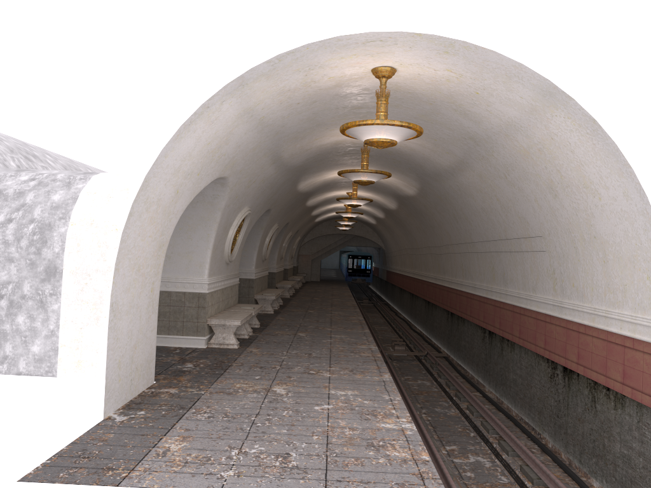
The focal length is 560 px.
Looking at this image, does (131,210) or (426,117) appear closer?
(131,210)

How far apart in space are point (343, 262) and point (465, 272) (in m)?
41.2

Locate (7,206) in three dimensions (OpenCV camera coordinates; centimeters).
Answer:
(-425, -51, 754)

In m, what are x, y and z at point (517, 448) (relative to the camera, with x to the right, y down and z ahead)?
(2.75, 2.92, 8.06)

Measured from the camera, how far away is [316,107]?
8099 mm

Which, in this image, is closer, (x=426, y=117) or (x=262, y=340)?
(x=426, y=117)

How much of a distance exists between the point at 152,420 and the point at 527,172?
5866 mm

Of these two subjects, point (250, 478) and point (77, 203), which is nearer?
point (250, 478)

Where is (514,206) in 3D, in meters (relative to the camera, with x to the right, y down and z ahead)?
(3.13, -0.62, 9.33)

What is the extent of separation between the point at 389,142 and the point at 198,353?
499 cm

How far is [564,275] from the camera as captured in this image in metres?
8.11

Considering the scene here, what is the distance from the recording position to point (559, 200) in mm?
7556

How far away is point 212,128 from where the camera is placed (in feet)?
21.2

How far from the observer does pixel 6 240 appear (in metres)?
7.37

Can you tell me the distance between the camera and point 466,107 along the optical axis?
7.49 m

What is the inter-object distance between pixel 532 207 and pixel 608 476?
150 inches

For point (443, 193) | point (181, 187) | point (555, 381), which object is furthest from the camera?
point (443, 193)

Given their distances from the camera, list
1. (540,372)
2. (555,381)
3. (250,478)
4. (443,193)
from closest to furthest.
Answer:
1. (250,478)
2. (555,381)
3. (540,372)
4. (443,193)

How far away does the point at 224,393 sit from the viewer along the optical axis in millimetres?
6872

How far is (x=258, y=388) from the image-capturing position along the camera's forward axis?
7.18 meters

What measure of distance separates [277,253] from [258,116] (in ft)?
48.9

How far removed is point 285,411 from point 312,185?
10.5m

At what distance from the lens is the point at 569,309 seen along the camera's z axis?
7954mm
